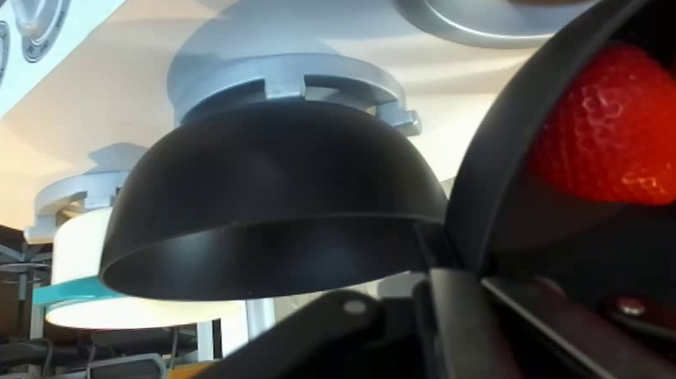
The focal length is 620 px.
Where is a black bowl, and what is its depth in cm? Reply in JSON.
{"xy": [275, 200], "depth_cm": 23.1}
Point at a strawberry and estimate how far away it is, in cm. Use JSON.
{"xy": [633, 117], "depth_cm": 15.9}
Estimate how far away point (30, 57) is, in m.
0.32
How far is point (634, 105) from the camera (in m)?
0.16
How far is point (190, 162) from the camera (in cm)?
25.2
